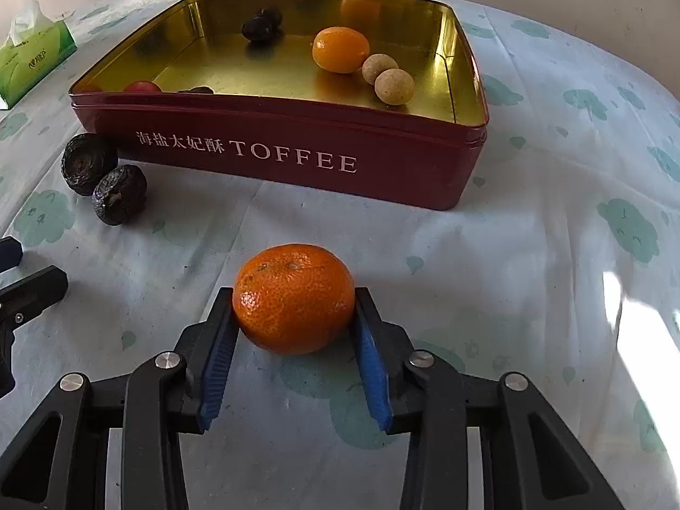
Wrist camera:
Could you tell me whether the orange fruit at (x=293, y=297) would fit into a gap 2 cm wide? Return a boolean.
False

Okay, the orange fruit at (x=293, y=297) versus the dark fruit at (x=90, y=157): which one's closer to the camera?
The orange fruit.

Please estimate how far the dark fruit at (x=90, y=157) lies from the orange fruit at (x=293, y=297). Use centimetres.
15 cm.

